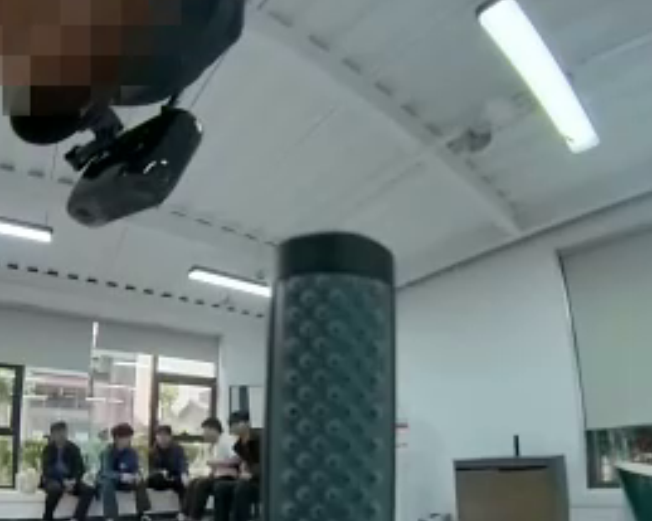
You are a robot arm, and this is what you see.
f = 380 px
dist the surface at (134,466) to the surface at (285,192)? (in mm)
It's about 3265 millimeters.
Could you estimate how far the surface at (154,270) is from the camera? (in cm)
It's roughly 418.2 centimeters from the lens.
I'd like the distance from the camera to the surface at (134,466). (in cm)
Depth: 348.9 centimeters.
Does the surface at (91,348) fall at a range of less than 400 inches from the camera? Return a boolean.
True
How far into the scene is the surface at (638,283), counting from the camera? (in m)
That's 2.610 meters.
